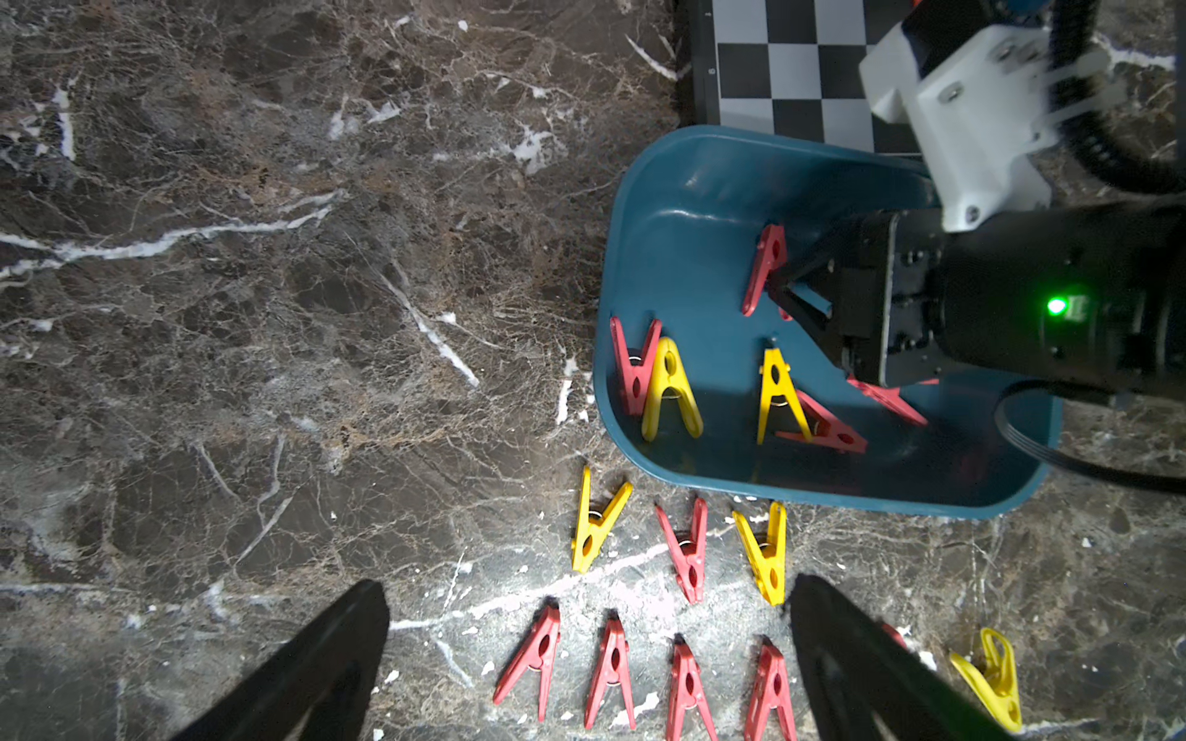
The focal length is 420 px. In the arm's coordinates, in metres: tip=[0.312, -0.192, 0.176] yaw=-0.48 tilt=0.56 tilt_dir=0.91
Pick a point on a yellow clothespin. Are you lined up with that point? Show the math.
Yellow clothespin: pixel (994, 685)
Spot straight below the gripper: (553, 470)
Gap right in the picture ≈ 0.281 m
Gap up in the picture ≈ -0.131 m
Picture right, in the arm's axes = (cos(yaw), sin(yaw)) = (cos(-0.48), sin(-0.48)) = (0.887, -0.462)
Picture up, in the arm's axes = (-sin(yaw), cos(yaw)) = (0.462, 0.887)
Move = gap right · picture right + gap up · picture up = 0.281 · (0.887, -0.462) + (-0.131) · (0.462, 0.887) = (0.189, -0.246) m
New position = tip + move = (0.312, -0.192) + (0.189, -0.246) = (0.501, -0.438) m
Length of the move = √(0.189² + (-0.246)²) = 0.310 m
Lined up (within 0.02 m)? 0.310 ≥ 0.02, so no
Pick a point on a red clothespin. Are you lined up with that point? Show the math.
Red clothespin: pixel (537, 649)
Spot straight below the gripper: (553, 470)
Gap right in the picture ≈ -0.008 m
Gap up in the picture ≈ -0.092 m
Picture right, in the arm's axes = (cos(yaw), sin(yaw)) = (cos(-0.48), sin(-0.48)) = (0.887, -0.462)
Picture up, in the arm's axes = (-sin(yaw), cos(yaw)) = (0.462, 0.887)
Move = gap right · picture right + gap up · picture up = -0.008 · (0.887, -0.462) + (-0.092) · (0.462, 0.887) = (-0.050, -0.078) m
New position = tip + move = (0.312, -0.192) + (-0.050, -0.078) = (0.262, -0.270) m
Length of the move = √((-0.050)² + (-0.078)²) = 0.093 m
Lined up (within 0.02 m)? 0.093 ≥ 0.02, so no
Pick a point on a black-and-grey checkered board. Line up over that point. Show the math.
Black-and-grey checkered board: pixel (792, 47)
Spot straight below the gripper: (553, 470)
Gap right in the picture ≈ 0.143 m
Gap up in the picture ≈ 0.239 m
Picture right, in the arm's axes = (cos(yaw), sin(yaw)) = (cos(-0.48), sin(-0.48)) = (0.887, -0.462)
Picture up, in the arm's axes = (-sin(yaw), cos(yaw)) = (0.462, 0.887)
Move = gap right · picture right + gap up · picture up = 0.143 · (0.887, -0.462) + 0.239 · (0.462, 0.887) = (0.237, 0.146) m
New position = tip + move = (0.312, -0.192) + (0.237, 0.146) = (0.549, -0.046) m
Length of the move = √(0.237² + 0.146²) = 0.278 m
Lined up already (within 0.02 m)? 0.278 ≥ 0.02, so no
